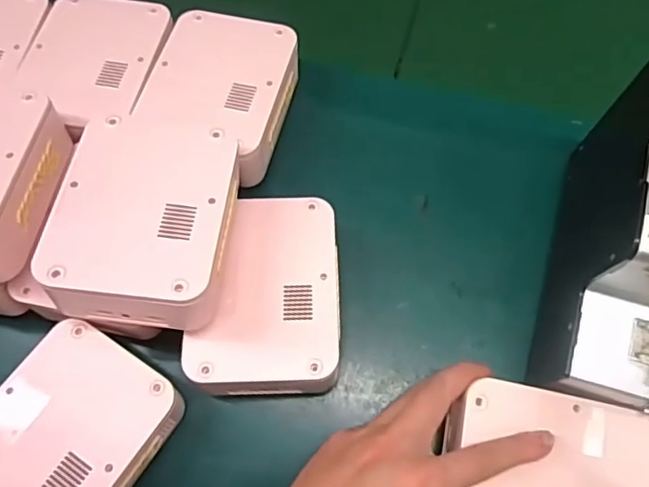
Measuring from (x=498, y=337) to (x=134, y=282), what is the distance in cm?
25.3

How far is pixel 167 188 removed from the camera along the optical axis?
1.130 ft

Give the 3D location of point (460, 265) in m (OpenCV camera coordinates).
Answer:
(0.103, 0.017, 0.432)

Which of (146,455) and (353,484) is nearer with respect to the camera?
(353,484)

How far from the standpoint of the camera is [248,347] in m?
0.355

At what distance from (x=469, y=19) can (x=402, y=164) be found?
0.162 m

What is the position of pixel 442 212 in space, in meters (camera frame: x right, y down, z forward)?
(0.091, -0.024, 0.443)

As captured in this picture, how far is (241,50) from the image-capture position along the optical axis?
0.435 m

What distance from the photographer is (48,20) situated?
0.451 m

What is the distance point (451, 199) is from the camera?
445 mm

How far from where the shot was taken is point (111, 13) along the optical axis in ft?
1.487

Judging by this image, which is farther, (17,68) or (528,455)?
(17,68)

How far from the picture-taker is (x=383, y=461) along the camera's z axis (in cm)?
30.3

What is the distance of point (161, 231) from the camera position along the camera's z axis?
330 millimetres

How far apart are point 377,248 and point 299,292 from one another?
0.289ft

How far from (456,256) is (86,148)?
0.270m

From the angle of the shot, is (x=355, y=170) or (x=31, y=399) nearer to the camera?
(x=31, y=399)

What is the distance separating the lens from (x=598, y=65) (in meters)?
0.472

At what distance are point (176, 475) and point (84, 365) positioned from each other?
0.326 ft

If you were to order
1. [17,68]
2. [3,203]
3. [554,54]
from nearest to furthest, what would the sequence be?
[3,203]
[17,68]
[554,54]

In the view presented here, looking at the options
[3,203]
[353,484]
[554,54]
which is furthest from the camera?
[554,54]

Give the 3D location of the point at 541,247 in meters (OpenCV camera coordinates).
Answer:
(0.162, 0.003, 0.428)

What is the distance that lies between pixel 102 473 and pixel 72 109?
0.248 metres
